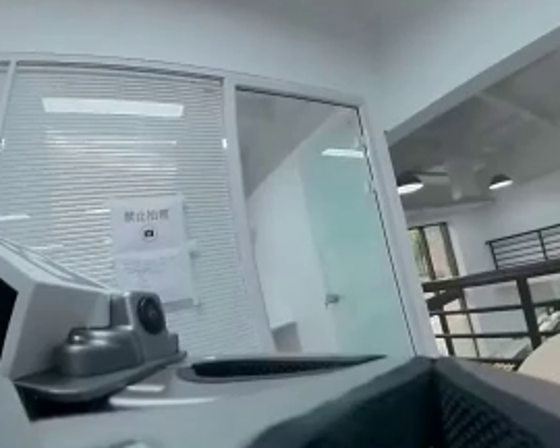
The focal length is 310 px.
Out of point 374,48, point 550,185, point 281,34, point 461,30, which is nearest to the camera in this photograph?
point 461,30

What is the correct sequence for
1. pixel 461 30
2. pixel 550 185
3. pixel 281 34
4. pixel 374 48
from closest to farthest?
pixel 461 30 < pixel 281 34 < pixel 374 48 < pixel 550 185

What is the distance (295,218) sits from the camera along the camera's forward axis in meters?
2.077

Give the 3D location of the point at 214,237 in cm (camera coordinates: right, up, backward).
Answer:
(-34.9, -7.2, -181.6)

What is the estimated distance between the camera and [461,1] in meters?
1.672

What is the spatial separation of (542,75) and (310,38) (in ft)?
15.470

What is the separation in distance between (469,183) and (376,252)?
4396 mm

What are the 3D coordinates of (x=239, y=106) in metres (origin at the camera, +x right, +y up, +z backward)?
(-0.287, 0.728, -2.053)

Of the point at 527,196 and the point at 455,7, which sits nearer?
the point at 455,7

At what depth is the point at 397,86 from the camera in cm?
233.5

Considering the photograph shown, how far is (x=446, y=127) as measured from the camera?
18.265 feet

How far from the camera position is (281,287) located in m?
1.940

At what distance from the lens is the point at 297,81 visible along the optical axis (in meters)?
2.215

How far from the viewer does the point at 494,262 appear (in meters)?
7.848

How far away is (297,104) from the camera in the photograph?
2.221 m

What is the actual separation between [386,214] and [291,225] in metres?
0.754

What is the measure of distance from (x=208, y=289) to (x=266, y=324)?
1.155 feet

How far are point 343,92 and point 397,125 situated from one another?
51.1cm

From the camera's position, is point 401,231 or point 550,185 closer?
point 401,231

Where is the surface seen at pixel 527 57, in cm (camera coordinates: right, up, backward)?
(142.1, 107.9, -134.7)

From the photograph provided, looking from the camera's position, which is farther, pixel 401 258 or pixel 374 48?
pixel 374 48

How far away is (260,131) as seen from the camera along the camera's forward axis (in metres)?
2.089

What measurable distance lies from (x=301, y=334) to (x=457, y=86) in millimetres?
1928
